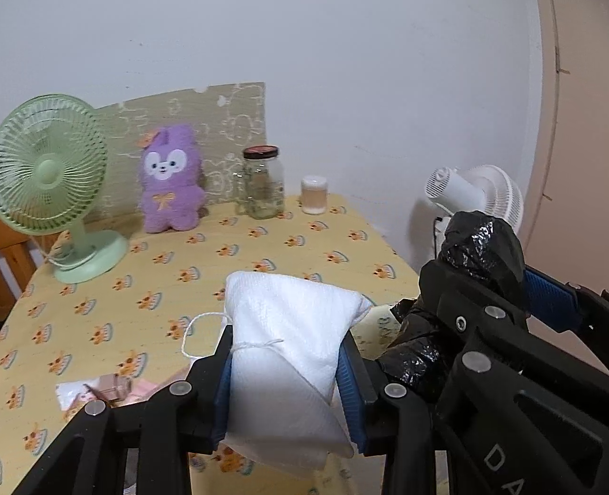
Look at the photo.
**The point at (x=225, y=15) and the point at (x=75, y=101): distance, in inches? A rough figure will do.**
15

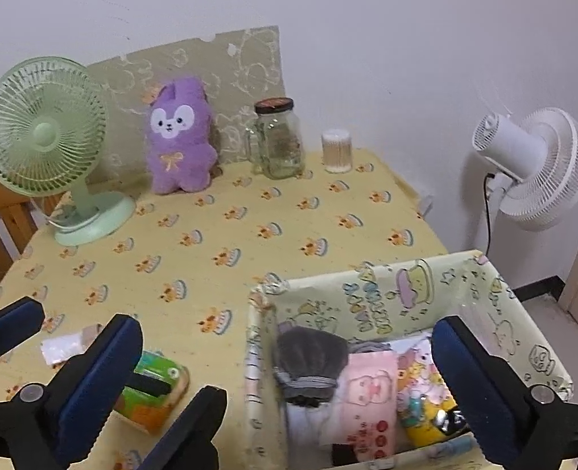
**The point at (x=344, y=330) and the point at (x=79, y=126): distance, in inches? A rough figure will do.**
18

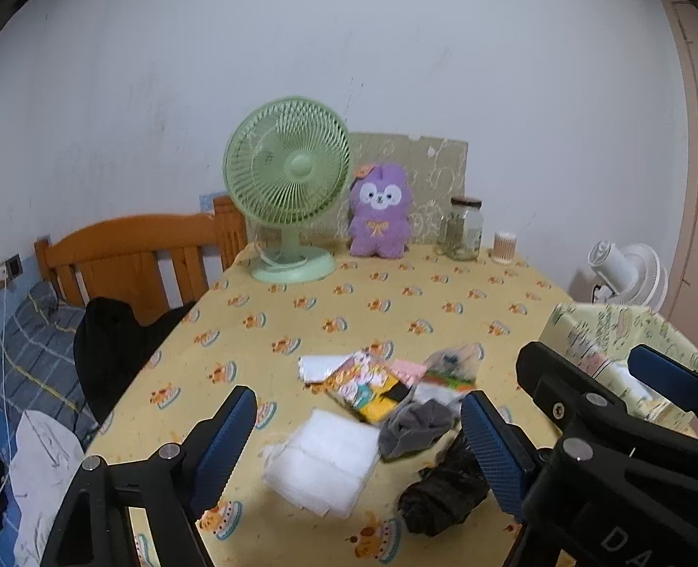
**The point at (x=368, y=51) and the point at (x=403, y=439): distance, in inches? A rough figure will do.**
30

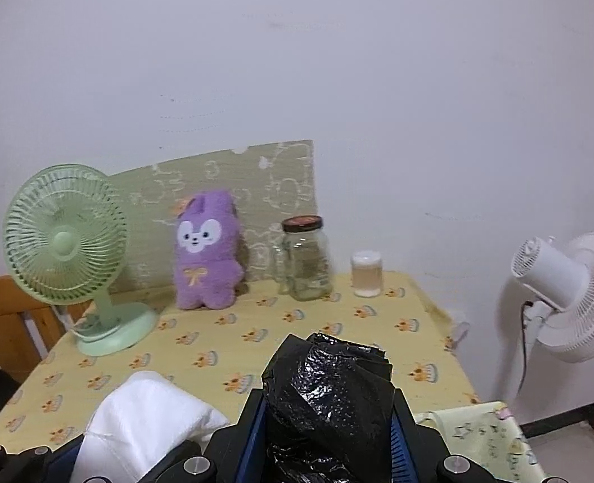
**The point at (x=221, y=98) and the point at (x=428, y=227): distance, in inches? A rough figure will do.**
20

